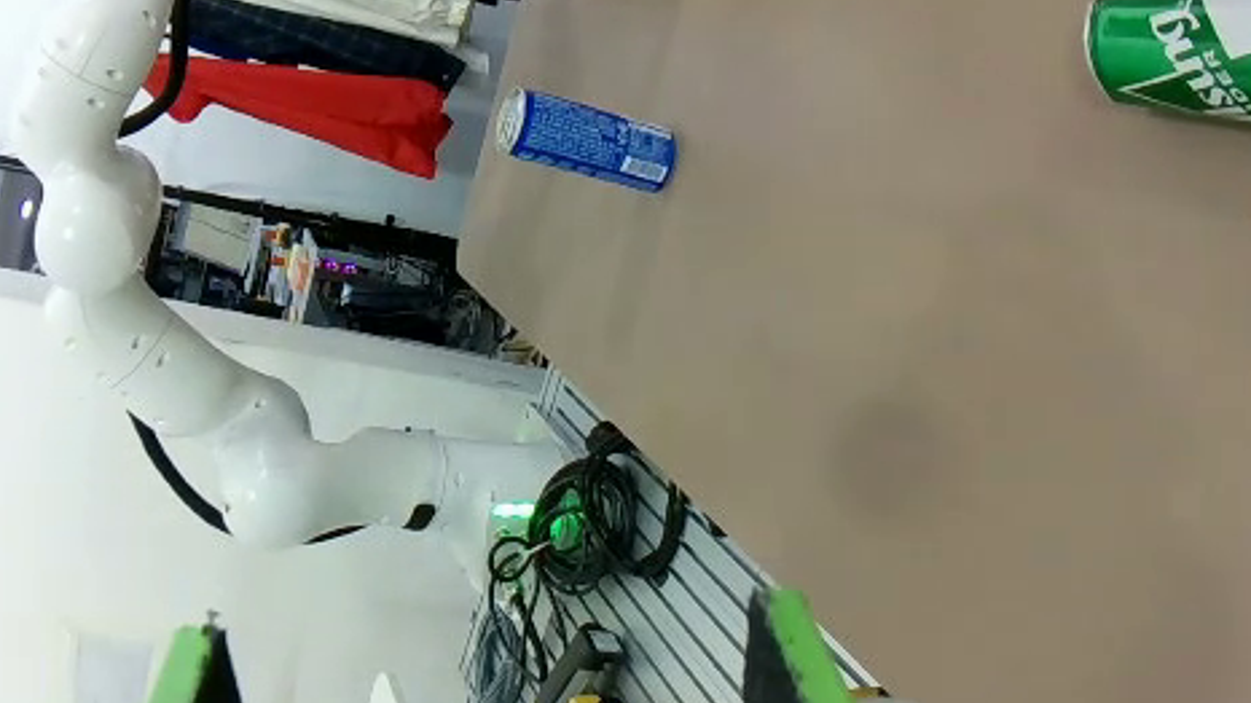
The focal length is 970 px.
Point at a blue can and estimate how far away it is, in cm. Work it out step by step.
Pixel: (591, 138)
Endpoints: (578, 172), (595, 107)
Size in pixels = sqrt((595 - 578)^2 + (172 - 107)^2) = 67 px
Real size: about 5.1 cm
Depth = focal length * real size / size in pixels = 970 * 5.1 / 67 = 73.8 cm
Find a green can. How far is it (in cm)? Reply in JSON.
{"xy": [1225, 57], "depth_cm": 26.5}
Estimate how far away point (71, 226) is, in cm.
80.7
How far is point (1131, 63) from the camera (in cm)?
30.8
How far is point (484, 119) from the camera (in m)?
2.49
